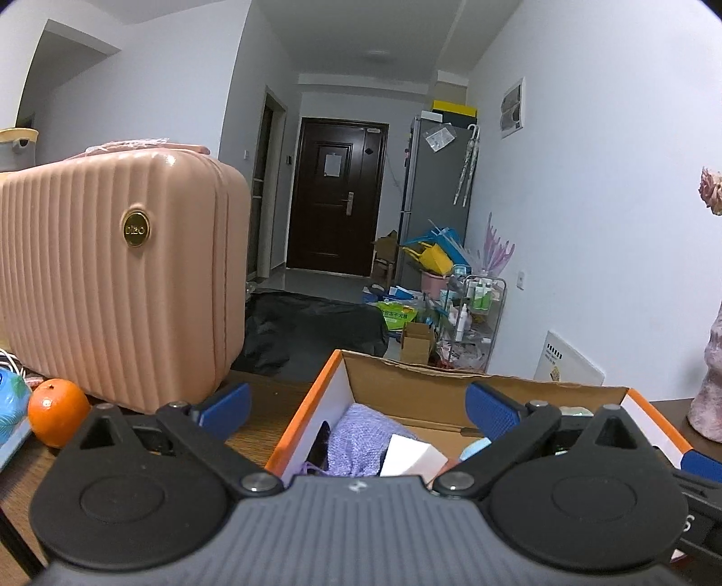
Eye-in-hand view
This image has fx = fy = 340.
the depth at the white wedge at pixel x=411, y=460 (centimeters)? Digits only. 19
Let me know the depth of pixel x=298, y=138. (in centimeters) Digits only. 419
Given 95 cm, is pixel x=475, y=21 nearer the camera than that? Write 1 for yes and 0 for no. 0
Which has more distance from the camera: pixel x=397, y=122 or pixel x=136, y=280? pixel x=397, y=122
Which one is closer to the lens, pixel x=436, y=123 or pixel x=79, y=182, in this image? pixel x=79, y=182
Work out how far pixel x=237, y=242 is from the camera's viewpoint. (in centimeters) Digits only. 30
Please estimate how far pixel x=79, y=182 lies from the white wedge at pixel x=411, y=460. (in centimeters) Digits only. 32
